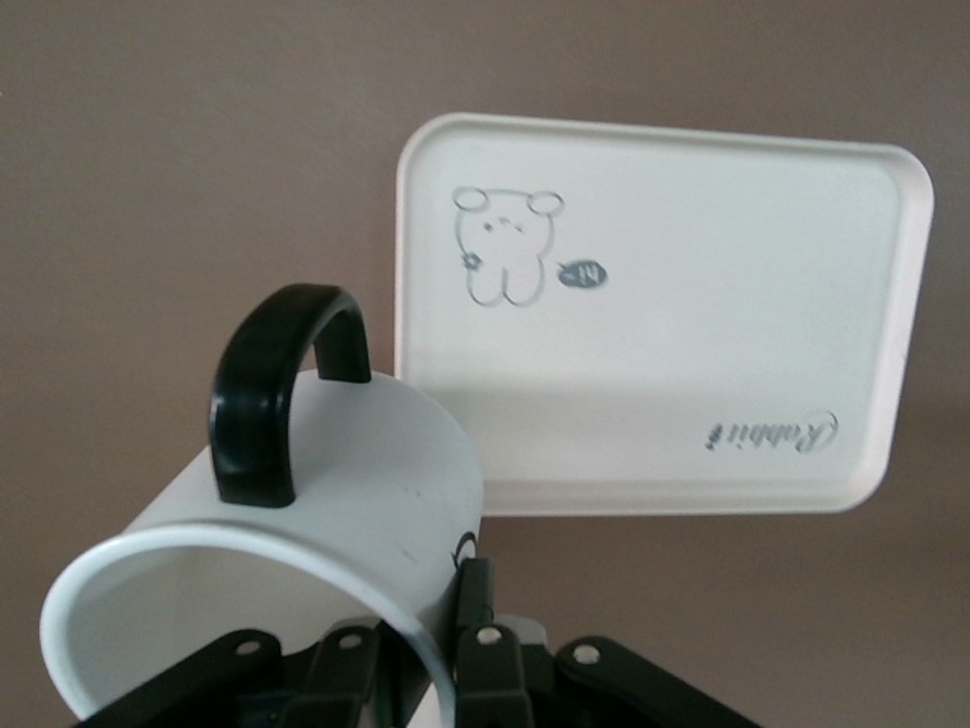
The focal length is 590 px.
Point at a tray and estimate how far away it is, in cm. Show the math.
Pixel: (658, 319)
Edge pixels: (396, 307), (908, 345)
Size in pixels = sqrt((908 - 396)**2 + (345 - 307)**2) = 513 px
True size ~ 31.0 cm
Depth = focal length * true size / size in pixels = 590 * 31.0 / 513 = 35.7 cm
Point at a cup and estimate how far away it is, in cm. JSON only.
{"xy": [328, 507], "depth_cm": 12.5}
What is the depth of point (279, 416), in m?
0.114
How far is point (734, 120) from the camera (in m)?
0.324
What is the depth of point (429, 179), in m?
0.310
